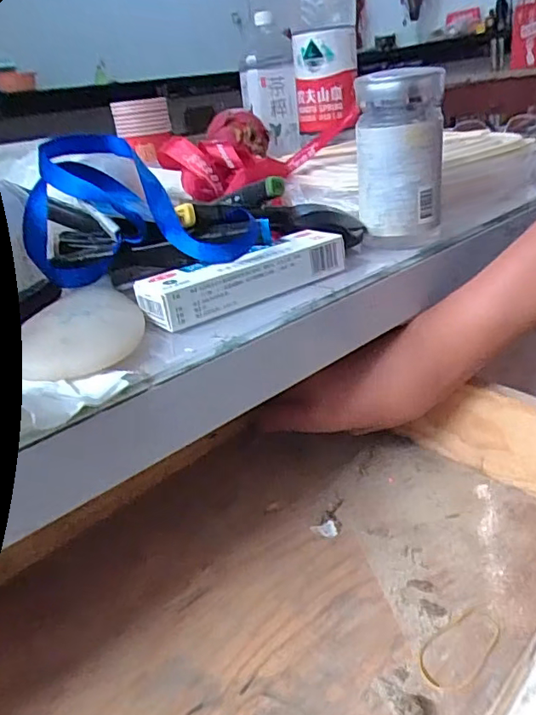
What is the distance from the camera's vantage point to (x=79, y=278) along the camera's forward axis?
32.6 cm

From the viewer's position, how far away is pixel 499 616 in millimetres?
317

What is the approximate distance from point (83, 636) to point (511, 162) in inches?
19.25

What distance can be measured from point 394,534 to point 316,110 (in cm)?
55.8

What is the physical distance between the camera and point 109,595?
13.69 inches

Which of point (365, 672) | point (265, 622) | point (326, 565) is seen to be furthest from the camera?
point (326, 565)

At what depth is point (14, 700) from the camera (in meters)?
0.291

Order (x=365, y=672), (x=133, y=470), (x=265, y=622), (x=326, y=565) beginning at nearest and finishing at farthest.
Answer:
(x=133, y=470) < (x=365, y=672) < (x=265, y=622) < (x=326, y=565)

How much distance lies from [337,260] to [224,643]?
0.233 meters

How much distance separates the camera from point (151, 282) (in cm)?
29.7

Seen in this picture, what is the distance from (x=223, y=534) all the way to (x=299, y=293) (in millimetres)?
177

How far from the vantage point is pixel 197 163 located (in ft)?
1.492

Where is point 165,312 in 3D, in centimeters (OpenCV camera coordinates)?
(-5.2, -2.3, 28.3)

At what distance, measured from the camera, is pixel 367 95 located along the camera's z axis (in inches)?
13.68

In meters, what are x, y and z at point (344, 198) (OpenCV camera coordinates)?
(0.059, -0.122, 0.428)

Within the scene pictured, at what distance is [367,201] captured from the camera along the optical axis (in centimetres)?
37.6

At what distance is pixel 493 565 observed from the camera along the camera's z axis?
34.6cm

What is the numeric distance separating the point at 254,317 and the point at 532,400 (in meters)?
0.205

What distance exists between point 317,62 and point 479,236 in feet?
1.278

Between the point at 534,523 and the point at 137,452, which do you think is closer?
the point at 137,452

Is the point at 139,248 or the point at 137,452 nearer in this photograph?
the point at 137,452

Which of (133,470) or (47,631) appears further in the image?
(47,631)

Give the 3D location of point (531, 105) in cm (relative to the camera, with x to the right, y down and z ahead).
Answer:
(116.9, -112.0, 246.8)
